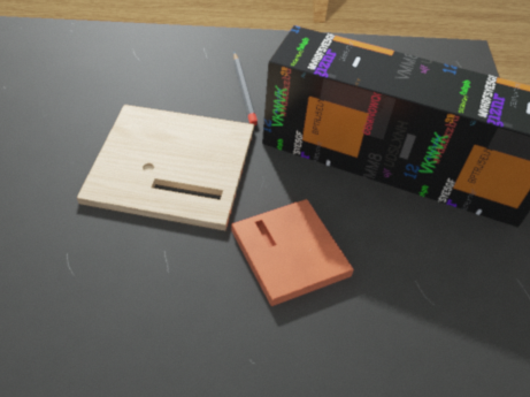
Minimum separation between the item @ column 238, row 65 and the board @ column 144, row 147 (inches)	0.2
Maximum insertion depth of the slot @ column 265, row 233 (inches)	0.3
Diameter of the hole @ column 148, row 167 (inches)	0.5
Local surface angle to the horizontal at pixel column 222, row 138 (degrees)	0
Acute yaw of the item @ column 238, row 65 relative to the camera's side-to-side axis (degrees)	78
